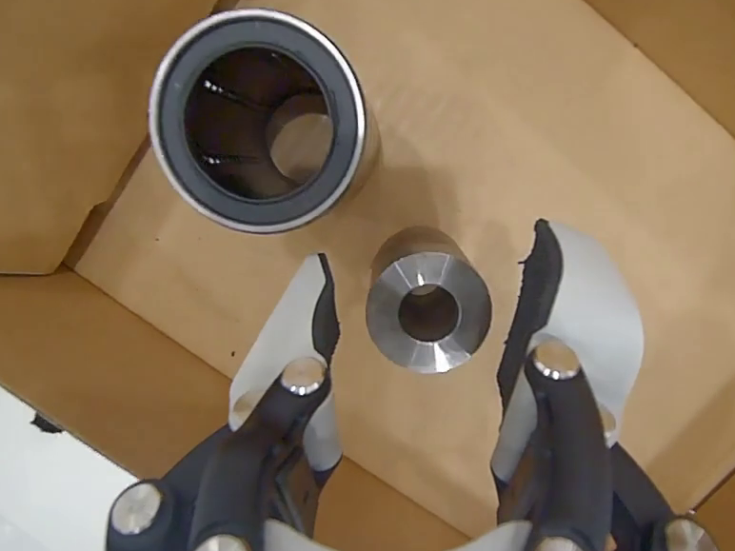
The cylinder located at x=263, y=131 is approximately 50mm in width.
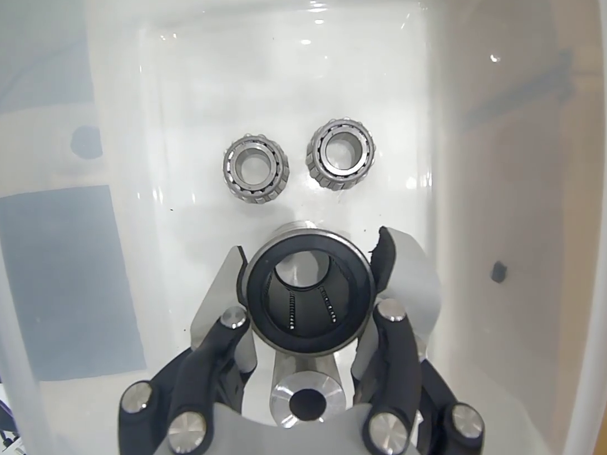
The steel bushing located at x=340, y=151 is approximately 39mm in width.
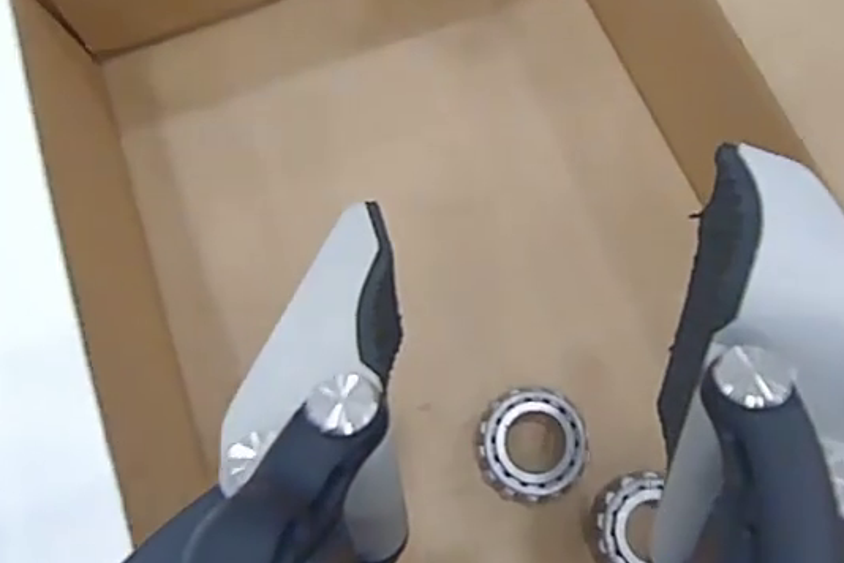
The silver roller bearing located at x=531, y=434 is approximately 35mm in width.
